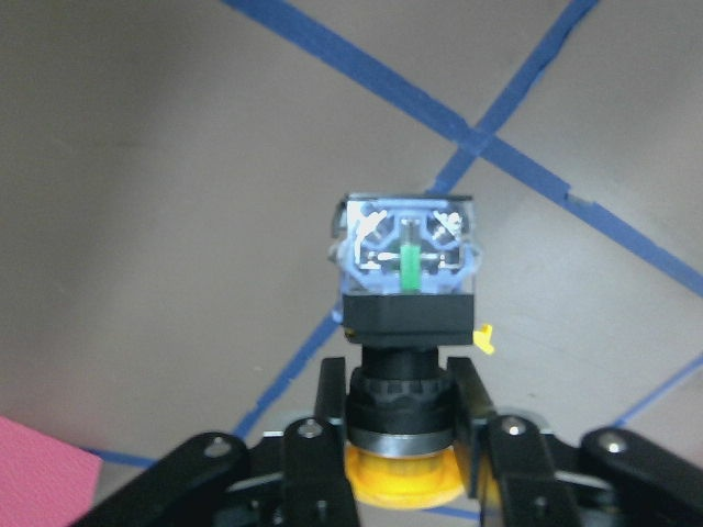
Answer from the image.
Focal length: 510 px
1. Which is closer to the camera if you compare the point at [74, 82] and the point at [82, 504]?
the point at [74, 82]
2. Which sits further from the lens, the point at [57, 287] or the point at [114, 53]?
the point at [57, 287]
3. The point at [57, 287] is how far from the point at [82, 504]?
11.9 cm
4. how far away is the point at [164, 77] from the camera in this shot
16.4 cm
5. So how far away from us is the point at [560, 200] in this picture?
21.9 cm
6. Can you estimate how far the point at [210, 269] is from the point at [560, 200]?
14.9 cm
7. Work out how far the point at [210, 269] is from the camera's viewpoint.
20.6 cm
